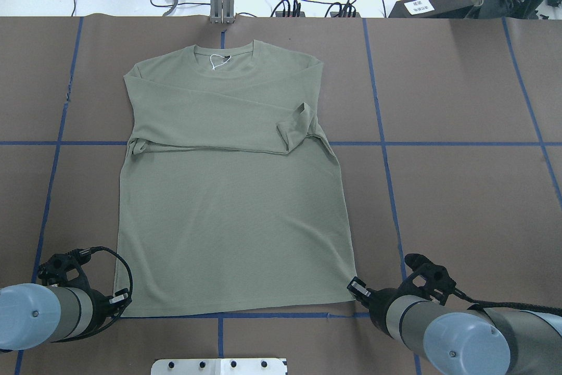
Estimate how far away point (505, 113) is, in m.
0.940
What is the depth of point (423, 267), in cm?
57.1
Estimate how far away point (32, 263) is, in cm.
79.2
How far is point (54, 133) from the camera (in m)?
0.901
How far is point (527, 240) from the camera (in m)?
0.823
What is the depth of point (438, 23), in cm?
103.9
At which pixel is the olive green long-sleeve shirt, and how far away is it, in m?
(254, 214), 0.835 m
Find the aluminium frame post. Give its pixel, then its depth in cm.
(221, 11), 98.9 cm
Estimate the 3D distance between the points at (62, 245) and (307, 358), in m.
0.573
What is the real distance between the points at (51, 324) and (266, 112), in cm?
67.3
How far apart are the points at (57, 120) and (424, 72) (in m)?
0.974
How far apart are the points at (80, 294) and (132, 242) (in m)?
0.247
